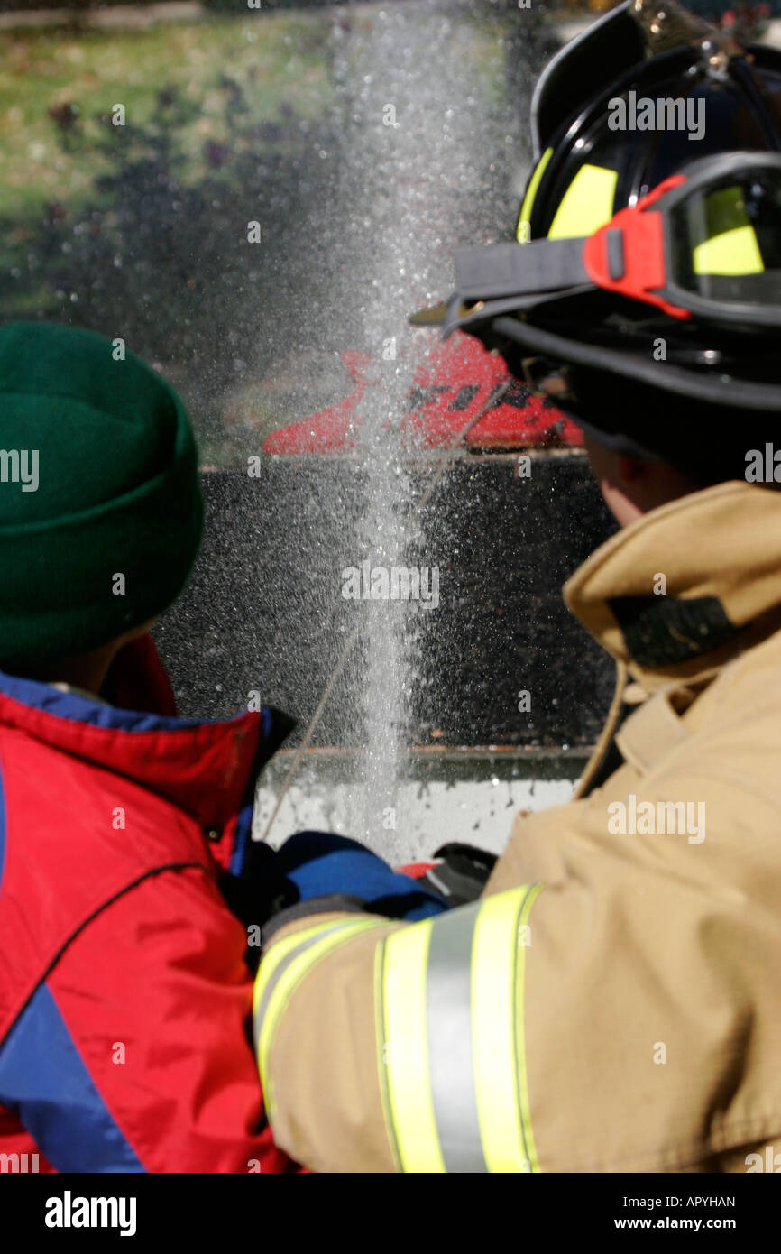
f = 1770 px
(1) Looking at this photo, is the spot at column 729, row 849 or the spot at column 671, row 456 farther from where the picture was taken?
[A] the spot at column 671, row 456
[B] the spot at column 729, row 849
Solution: [A]
(2) What's the camera's distance to the yellow reflective stripe on sleeve seen at column 501, row 1031?
[A] 18.8 centimetres
[B] 114.6 centimetres
[C] 34.4 centimetres
[D] 62.7 centimetres
Solution: [B]
(3) Roughly how far is the spot at column 671, row 456 from the spot at column 194, row 949 in the actual scene?
[A] 110.2 centimetres
[B] 74.0 centimetres
[C] 49.6 centimetres
[D] 164.3 centimetres
Solution: [C]
(4) How far is the spot at column 194, row 949 from where the picture was taken?
[A] 192.1 centimetres
[B] 302.2 centimetres
[C] 122.1 centimetres
[D] 475.3 centimetres
Solution: [C]
(5) Let me know the depth of the spot at column 29, row 1012.
[A] 27.2 centimetres
[B] 13.0 centimetres
[C] 119.2 centimetres
[D] 56.9 centimetres
Solution: [C]
